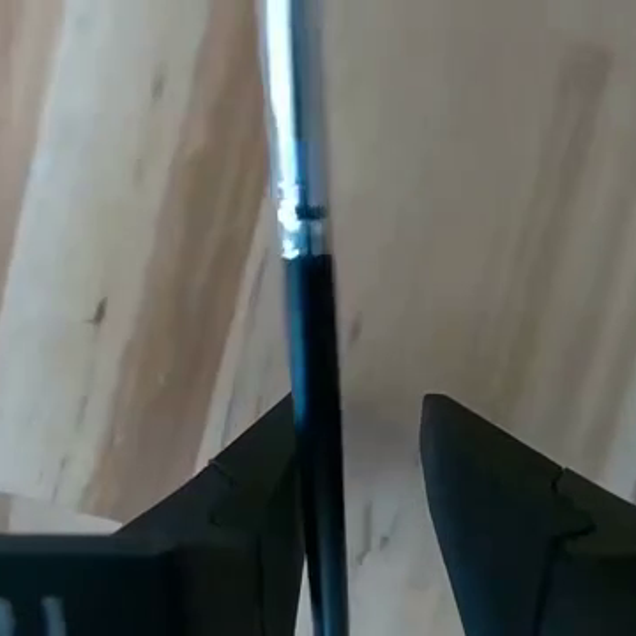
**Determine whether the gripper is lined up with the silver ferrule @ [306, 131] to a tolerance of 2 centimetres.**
no

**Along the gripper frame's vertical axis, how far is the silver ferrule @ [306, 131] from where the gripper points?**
up 5.2 centimetres

